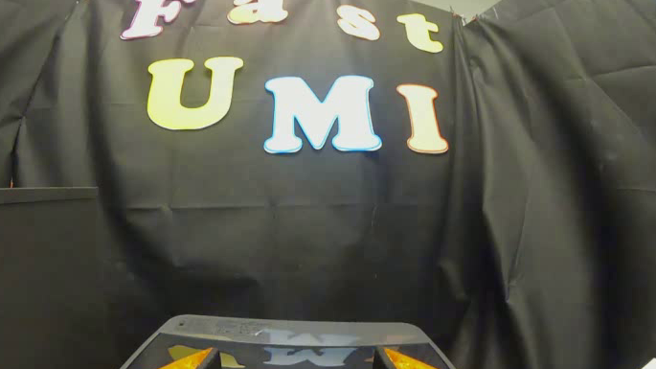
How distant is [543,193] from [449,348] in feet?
2.287

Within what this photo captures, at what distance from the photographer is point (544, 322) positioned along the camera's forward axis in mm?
610

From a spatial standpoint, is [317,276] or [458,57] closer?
[317,276]

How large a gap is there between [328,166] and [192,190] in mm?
401

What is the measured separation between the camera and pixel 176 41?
0.934 meters

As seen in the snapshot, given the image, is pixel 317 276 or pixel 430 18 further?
pixel 430 18

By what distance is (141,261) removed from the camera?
0.774 metres

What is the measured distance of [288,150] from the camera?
0.909 meters

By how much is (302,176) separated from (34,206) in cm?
72.3

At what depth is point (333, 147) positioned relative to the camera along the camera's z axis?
92.7cm

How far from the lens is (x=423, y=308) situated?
93.7cm

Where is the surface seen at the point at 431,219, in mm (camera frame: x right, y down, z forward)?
(339, 124, 981)

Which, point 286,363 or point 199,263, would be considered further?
point 199,263

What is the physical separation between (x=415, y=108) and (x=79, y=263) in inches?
41.54

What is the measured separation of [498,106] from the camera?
100.6cm

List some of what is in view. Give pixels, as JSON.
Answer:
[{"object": "washing machine", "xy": [295, 334]}]

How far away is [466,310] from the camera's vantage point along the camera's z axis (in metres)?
0.934

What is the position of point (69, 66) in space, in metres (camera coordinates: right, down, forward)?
(-0.901, -0.553, 0.766)
